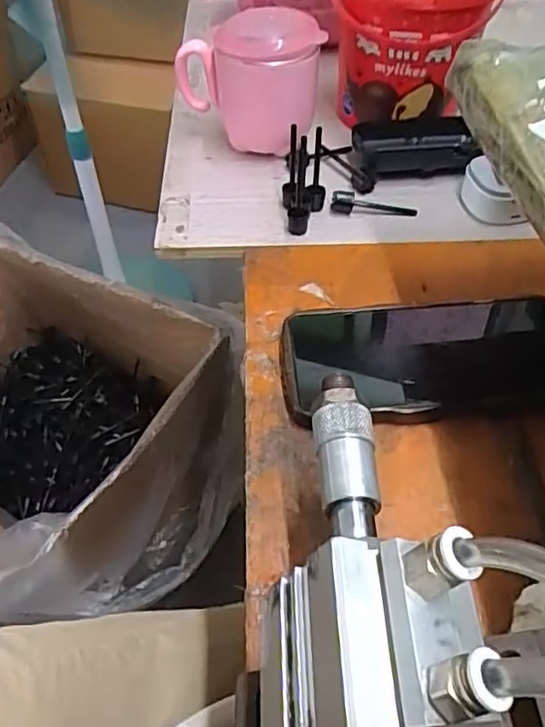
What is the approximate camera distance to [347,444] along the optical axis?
22.9 centimetres

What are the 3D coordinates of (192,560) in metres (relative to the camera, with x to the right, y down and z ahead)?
(-0.092, 0.226, 0.703)

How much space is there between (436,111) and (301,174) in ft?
0.485

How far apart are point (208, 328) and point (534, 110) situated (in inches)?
20.71

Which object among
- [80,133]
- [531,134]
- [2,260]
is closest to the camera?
[531,134]

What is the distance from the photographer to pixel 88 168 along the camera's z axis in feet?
3.701

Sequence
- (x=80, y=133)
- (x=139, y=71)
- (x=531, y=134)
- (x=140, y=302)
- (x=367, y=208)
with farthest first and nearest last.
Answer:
(x=139, y=71) > (x=80, y=133) > (x=140, y=302) > (x=367, y=208) > (x=531, y=134)

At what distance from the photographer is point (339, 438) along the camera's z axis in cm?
23.1

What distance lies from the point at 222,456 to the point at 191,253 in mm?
340

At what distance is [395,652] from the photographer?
164mm

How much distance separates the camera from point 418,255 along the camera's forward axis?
1.346 ft

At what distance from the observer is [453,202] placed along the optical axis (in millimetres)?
462

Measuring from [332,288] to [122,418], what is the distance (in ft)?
1.996

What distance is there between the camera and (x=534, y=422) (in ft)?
1.042

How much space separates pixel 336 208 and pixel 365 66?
121 mm

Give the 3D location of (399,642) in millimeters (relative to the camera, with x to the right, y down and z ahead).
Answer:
(34, 75, 165)

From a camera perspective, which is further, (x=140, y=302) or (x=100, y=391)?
(x=100, y=391)

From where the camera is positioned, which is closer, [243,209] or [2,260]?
[243,209]

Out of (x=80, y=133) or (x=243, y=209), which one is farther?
(x=80, y=133)

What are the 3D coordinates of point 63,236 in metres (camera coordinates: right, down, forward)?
(-0.541, -0.330, 1.577)

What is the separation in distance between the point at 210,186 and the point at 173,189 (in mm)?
29

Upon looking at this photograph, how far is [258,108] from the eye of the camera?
464mm

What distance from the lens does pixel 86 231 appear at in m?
1.555
